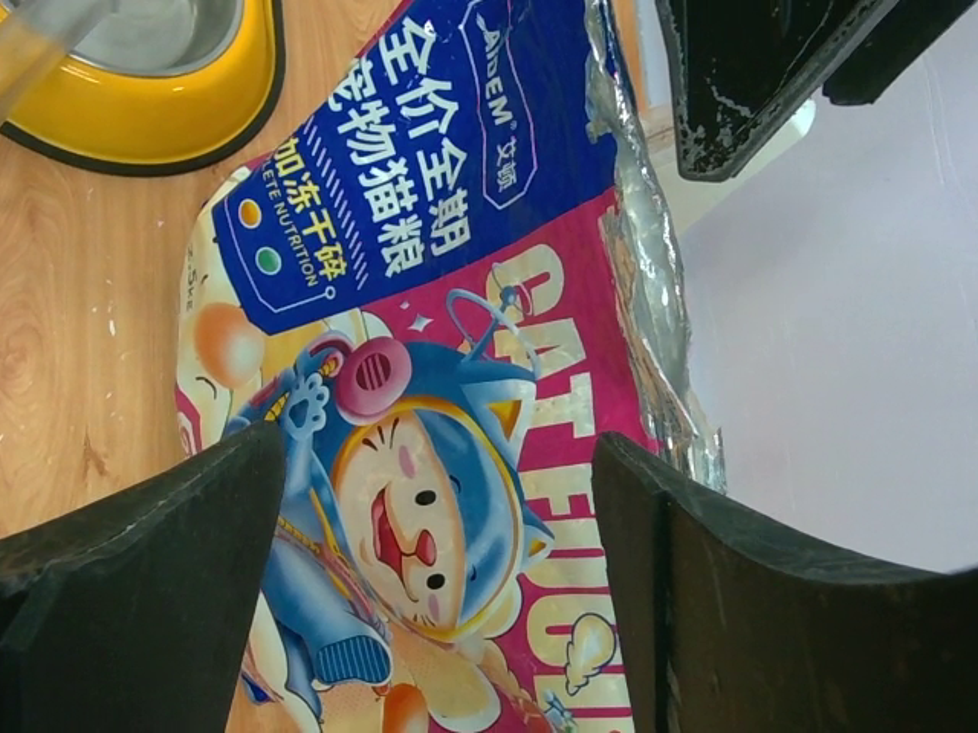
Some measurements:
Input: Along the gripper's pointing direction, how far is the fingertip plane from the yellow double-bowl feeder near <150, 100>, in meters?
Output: around 0.264 m
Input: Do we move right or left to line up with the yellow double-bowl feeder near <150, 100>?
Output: left
